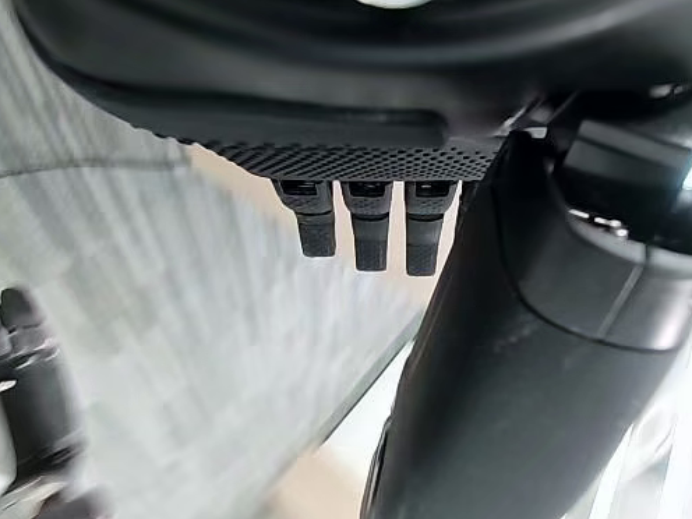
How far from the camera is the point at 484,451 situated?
0.066 m

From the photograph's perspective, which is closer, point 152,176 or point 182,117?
point 182,117

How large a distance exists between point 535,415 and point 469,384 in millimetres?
10

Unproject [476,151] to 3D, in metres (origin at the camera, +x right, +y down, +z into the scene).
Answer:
(0.024, -0.020, 0.075)

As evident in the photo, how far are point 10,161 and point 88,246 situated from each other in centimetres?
21.5

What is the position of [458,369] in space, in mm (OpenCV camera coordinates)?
(18, 17, 65)

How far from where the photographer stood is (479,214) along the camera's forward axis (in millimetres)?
59

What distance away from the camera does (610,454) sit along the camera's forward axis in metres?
0.062

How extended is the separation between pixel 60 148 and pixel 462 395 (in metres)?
0.901

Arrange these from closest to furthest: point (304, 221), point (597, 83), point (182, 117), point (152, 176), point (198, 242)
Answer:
point (597, 83) < point (182, 117) < point (304, 221) < point (152, 176) < point (198, 242)

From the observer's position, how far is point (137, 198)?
935 millimetres

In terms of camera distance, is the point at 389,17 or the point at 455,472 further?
the point at 455,472

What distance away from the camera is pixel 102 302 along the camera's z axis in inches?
39.24

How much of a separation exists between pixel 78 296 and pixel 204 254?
0.956 feet

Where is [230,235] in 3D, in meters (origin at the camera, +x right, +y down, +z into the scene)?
(-0.309, -0.068, 1.208)

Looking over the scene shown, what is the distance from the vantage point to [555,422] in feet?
0.196

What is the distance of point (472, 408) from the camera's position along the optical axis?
0.064 meters

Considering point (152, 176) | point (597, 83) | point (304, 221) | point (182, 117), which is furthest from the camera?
point (152, 176)

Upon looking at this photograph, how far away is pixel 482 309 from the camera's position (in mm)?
59

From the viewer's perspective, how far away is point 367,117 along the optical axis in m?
0.058

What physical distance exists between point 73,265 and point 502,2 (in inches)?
40.09

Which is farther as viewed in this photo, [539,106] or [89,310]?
[89,310]
